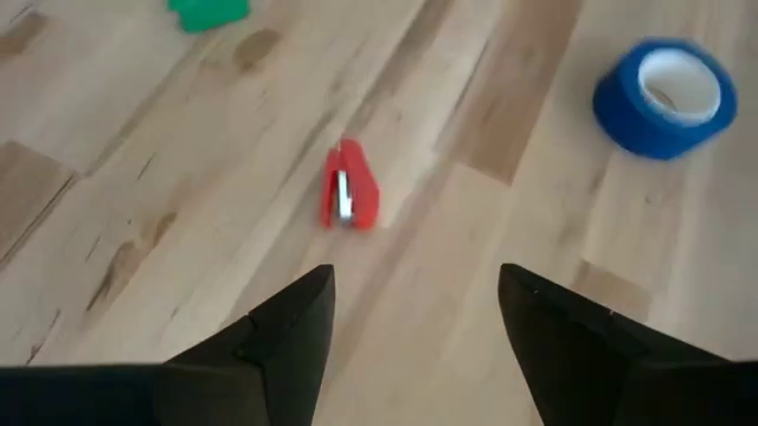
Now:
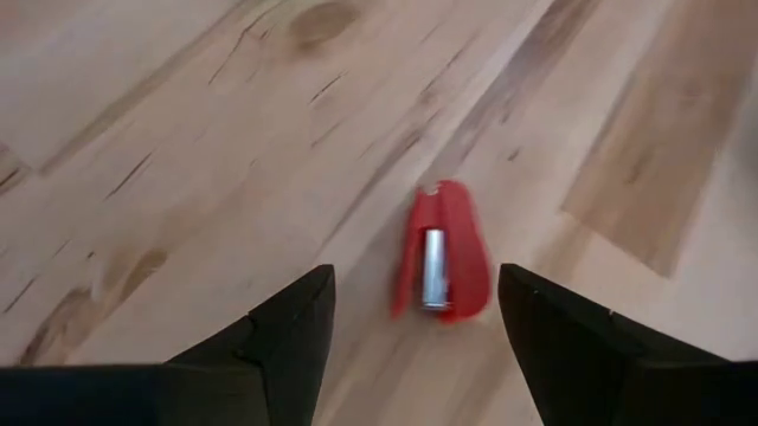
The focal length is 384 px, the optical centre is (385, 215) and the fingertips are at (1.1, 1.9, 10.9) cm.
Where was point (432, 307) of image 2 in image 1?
[345, 217]
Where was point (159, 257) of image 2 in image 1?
[172, 216]
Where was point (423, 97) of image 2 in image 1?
[334, 87]
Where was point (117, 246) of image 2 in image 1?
[144, 214]
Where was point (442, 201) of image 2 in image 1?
[343, 154]
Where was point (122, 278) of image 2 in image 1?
[152, 232]
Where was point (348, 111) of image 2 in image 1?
[283, 105]
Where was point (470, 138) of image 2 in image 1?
[368, 110]
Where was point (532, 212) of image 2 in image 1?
[413, 153]
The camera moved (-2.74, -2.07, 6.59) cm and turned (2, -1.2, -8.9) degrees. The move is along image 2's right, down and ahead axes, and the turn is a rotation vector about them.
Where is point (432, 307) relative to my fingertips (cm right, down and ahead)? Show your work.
Same point in image 1: (345, 217)
Lens distortion: small
With the camera's turn undone = (345, 217) rotated by (-2, 1.2, 8.9) degrees = (352, 225)
Disparity in y = 225 - 307 = -82 px
Pixels from centre = 225 - 215 = 10 px
Depth = (focal length × move down - pixels from centre × move ahead) / disparity = (384 × (-2.07) - 10 × 6.59) / (-82) = (-794.88 - 65.9) / (-82) = -860.78 / (-82) = 10.5 cm
Right of the camera = (x - centre x) × depth / focal length = (432 - 385) × 10.5 / 384 = 1.3 cm
Down from the camera = (y - centre y) × depth / focal length = (307 - 215) × 10.5 / 384 = 2.5 cm
Offset = (right, down, depth) - fingertips = (1.3, 2.5, 10.5) - (1.1, 1.9, 10.9) = (0.2, 0.6, -0.4) cm
Between the fingers? yes
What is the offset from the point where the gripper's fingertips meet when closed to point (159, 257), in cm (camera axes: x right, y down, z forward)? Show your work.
Same point in image 1: (172, 216)
Lens distortion: small
With the camera's turn undone = (172, 216) rotated by (-2, 1.2, 8.9) degrees = (184, 197)
Disparity in y = 197 - 257 = -60 px
Pixels from centre = 197 - 215 = -18 px
Depth = (focal length × move down - pixels from centre × move ahead) / disparity = (384 × (-2.07) - (-18) × 6.59) / (-60) = (-794.88 - (-118.62)) / (-60) = -676.26 / (-60) = 11.3 cm
Right of the camera = (x - centre x) × depth / focal length = (159 - 385) × 11.3 / 384 = -6.7 cm
Down from the camera = (y - centre y) × depth / focal length = (257 - 215) × 11.3 / 384 = 1.2 cm
Offset = (right, down, depth) - fingertips = (-6.7, 1.2, 11.3) - (1.1, 1.9, 10.9) = (-7.8, -0.7, 0.4) cm
Between the fingers? no
